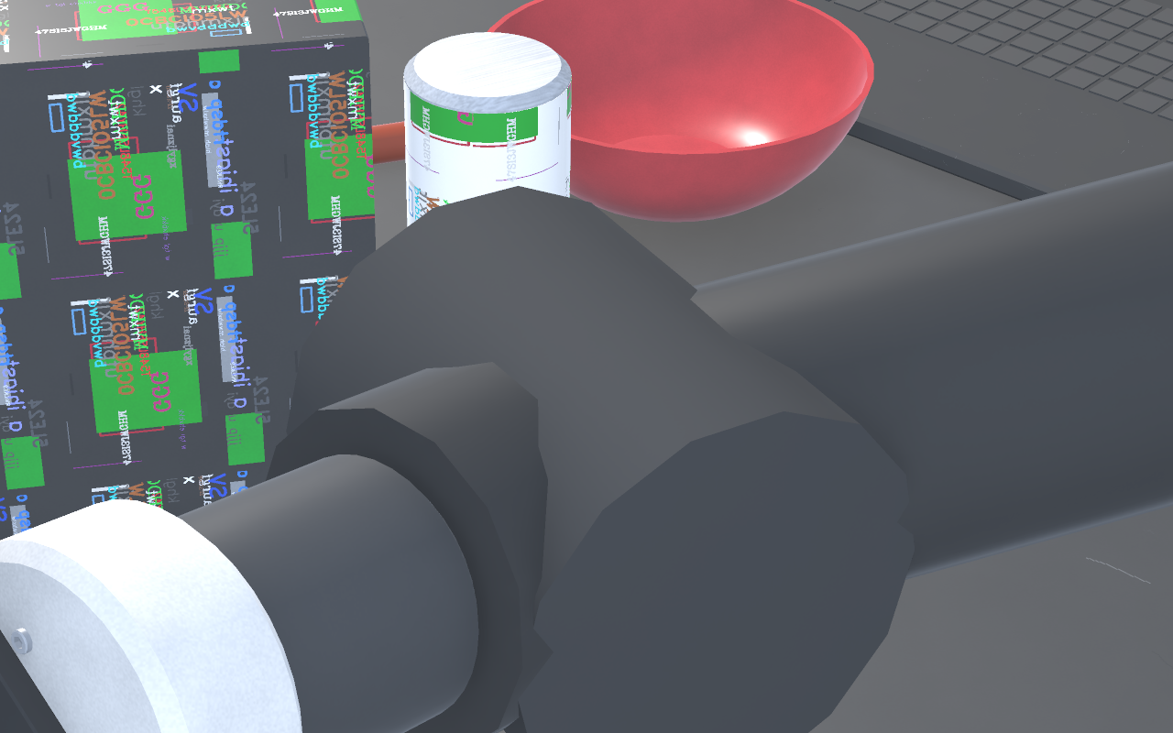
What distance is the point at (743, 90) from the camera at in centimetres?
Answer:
120 cm.
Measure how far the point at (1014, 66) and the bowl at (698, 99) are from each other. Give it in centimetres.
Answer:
16 cm.
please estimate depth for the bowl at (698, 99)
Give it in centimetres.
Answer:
120 cm.
